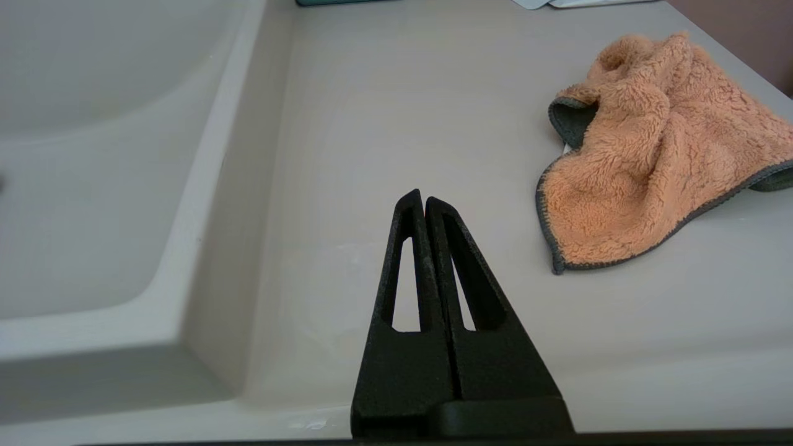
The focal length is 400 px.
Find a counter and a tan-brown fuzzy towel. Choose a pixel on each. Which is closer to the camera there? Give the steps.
Counter: pixel (433, 111), depth: about 29.2 cm
Tan-brown fuzzy towel: pixel (657, 155), depth: about 22.4 cm
Compare the depths: 22.4 < 29.2
Closer to the camera: tan-brown fuzzy towel
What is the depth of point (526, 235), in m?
0.23
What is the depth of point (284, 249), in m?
0.23
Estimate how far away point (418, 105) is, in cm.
29.7
